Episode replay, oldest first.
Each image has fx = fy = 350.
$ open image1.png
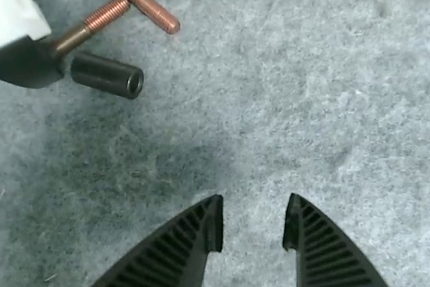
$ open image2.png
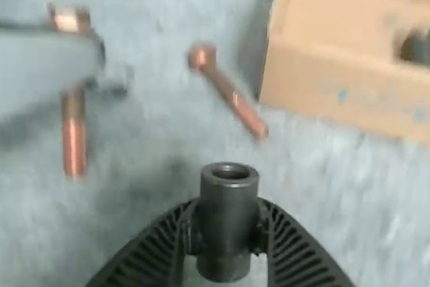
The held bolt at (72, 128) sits 15.7 cm from the camera.
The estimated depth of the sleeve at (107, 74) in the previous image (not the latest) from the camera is 18.9 cm.
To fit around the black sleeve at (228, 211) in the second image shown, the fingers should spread 2.1 cm.
